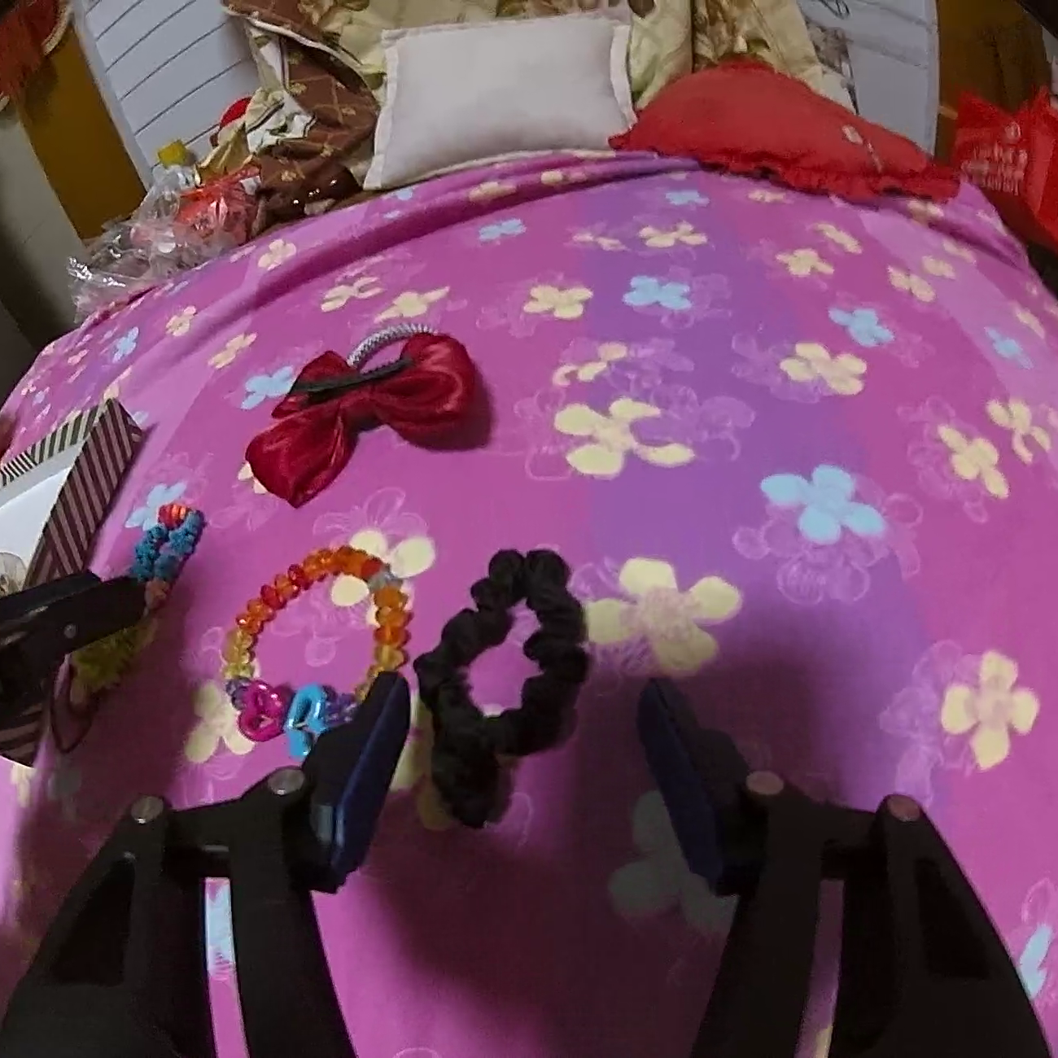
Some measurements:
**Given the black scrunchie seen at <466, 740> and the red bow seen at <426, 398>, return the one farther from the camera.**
Between the black scrunchie seen at <466, 740> and the red bow seen at <426, 398>, the object deeper in the scene is the red bow.

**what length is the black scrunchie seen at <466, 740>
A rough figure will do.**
The overall length of the black scrunchie seen at <466, 740> works out to 6 cm.

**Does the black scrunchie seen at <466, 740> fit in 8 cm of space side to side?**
Yes.

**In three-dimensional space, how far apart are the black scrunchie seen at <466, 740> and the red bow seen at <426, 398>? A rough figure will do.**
The 3D distance between the black scrunchie seen at <466, 740> and the red bow seen at <426, 398> comes to 12 cm.

